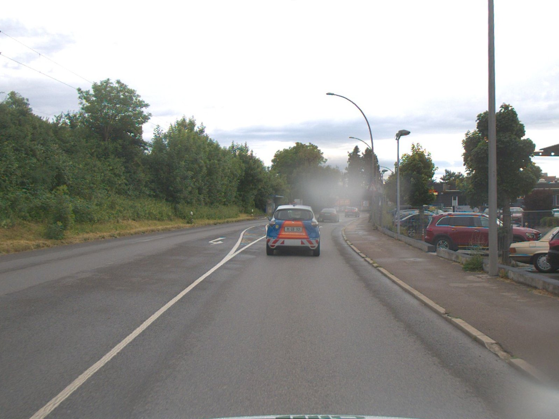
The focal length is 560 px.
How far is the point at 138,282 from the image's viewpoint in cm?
1076

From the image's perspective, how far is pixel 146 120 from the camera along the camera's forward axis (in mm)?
37475

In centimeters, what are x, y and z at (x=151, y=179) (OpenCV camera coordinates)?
(-941, -208, 4157)

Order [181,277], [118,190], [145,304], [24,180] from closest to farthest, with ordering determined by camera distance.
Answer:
[145,304] → [181,277] → [24,180] → [118,190]

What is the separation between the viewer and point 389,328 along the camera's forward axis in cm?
717

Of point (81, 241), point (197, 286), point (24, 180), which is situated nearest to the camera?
point (197, 286)

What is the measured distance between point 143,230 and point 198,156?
18.7 meters

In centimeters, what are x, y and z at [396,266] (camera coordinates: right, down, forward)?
(290, 136, 1400)

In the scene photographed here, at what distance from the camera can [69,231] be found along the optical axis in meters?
23.9

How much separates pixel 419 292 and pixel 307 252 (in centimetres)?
893

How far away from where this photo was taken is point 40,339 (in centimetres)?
618

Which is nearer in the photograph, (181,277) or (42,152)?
(181,277)

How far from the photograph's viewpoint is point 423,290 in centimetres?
1003

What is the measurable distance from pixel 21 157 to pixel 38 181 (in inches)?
55.2

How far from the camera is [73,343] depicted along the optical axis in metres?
6.08

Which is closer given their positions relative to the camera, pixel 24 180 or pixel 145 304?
pixel 145 304

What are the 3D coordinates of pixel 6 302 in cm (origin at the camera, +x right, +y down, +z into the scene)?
(-405, 131, 846)

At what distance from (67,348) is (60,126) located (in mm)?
26304

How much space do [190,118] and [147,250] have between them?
4219 cm

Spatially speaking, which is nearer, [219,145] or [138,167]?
[138,167]

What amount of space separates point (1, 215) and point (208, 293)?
44.6ft

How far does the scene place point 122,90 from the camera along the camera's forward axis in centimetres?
3722

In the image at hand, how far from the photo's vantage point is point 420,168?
34284 mm
